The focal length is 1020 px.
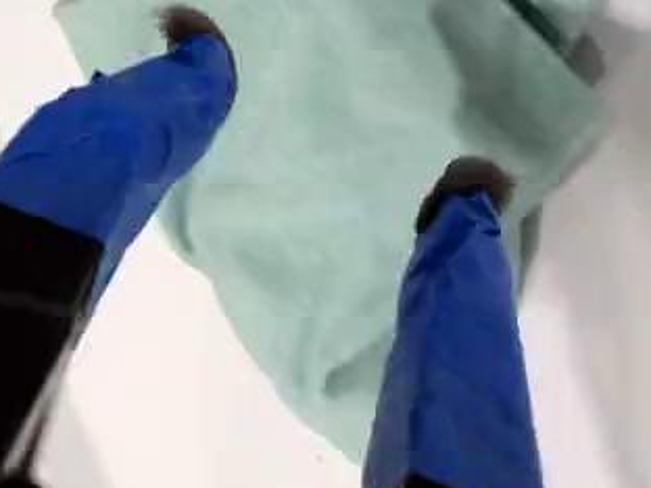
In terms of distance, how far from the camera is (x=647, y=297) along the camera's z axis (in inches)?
10.06

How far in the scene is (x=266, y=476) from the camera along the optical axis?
0.368m

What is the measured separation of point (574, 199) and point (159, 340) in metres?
0.183

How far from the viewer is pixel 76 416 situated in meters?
0.420

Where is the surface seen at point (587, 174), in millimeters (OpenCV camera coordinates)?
(68, -18, 261)

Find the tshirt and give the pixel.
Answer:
(345, 1)

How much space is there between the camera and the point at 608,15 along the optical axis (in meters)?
0.251

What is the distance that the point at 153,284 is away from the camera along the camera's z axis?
1.260ft

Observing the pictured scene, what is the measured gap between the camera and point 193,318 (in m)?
0.376

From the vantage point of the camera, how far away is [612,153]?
0.257m

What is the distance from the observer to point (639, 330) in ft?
0.845

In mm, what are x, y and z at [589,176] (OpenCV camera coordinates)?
(68, -18, 261)
